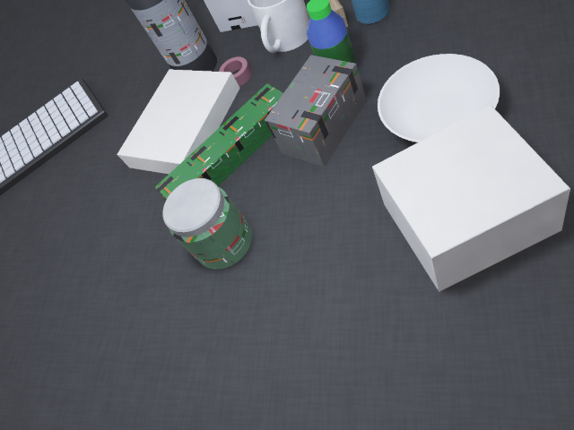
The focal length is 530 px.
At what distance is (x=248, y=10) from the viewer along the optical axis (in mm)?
881

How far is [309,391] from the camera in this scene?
0.549 m

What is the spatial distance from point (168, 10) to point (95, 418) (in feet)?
1.847

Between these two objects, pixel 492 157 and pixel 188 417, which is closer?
pixel 492 157

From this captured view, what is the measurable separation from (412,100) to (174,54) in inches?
14.99

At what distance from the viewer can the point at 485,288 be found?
21.53 inches

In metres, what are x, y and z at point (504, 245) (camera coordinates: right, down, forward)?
(0.219, 0.030, 0.530)

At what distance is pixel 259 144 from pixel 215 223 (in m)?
0.192

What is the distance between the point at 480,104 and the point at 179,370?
0.487 m

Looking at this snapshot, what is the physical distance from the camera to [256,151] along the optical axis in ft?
2.468

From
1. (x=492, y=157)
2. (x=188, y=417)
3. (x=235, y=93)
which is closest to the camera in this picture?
(x=492, y=157)

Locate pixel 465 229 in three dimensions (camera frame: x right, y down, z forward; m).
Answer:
(0.169, 0.014, 0.500)

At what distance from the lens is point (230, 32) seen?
0.922 meters

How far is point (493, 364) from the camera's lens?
0.506m

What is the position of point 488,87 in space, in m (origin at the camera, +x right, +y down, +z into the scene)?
(0.250, -0.158, 0.653)

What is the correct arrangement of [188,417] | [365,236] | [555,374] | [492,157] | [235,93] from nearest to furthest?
[555,374]
[492,157]
[188,417]
[365,236]
[235,93]

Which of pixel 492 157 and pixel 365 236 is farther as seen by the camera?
pixel 365 236

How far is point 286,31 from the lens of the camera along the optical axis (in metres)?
0.816

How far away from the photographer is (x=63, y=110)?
931 mm

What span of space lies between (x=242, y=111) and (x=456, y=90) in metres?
0.291

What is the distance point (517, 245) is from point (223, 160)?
38.6 cm

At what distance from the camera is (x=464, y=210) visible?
1.674 ft

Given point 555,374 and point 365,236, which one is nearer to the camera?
point 555,374
